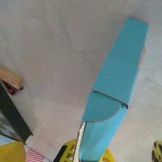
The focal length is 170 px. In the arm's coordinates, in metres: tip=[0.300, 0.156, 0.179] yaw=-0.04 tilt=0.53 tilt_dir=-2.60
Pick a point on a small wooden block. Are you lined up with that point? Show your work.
Small wooden block: pixel (9, 78)
Going straight down, the gripper lands at: (104, 117)
Error right in the picture ≈ -0.274 m
Error up in the picture ≈ -0.156 m, after correcting for the viewing angle (in raw pixels, the point is above the landing spot)
Picture right, in the arm's axes = (cos(yaw), sin(yaw)) = (cos(-0.04), sin(-0.04)) = (0.999, -0.040)
Picture up, in the arm's axes = (-sin(yaw), cos(yaw)) = (0.040, 0.999)
Move = error right × picture right + error up × picture up = -0.274 × (0.999, -0.040) + (-0.156) × (0.040, 0.999) = (-0.280, -0.145) m
Target = tip + move = (0.300, 0.156) + (-0.280, -0.145) = (0.020, 0.011) m
Length of the move = √((-0.280)² + (-0.145)²) = 0.315 m
Lined up (within 0.02 m)? 0.315 ≥ 0.02, so no
